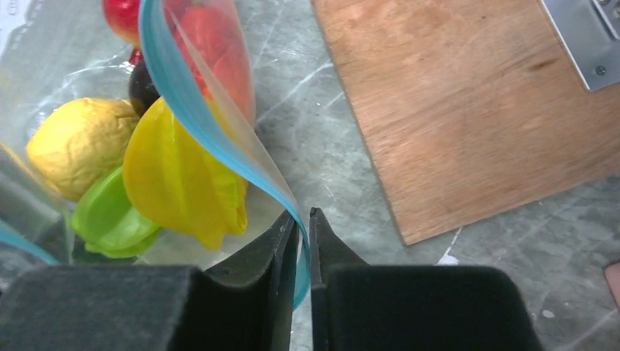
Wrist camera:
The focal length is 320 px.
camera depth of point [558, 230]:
24.1 cm.
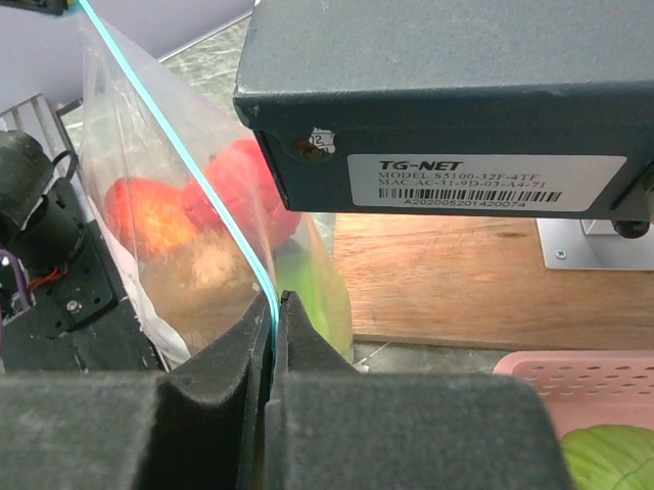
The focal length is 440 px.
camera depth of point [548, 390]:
29.8 cm.
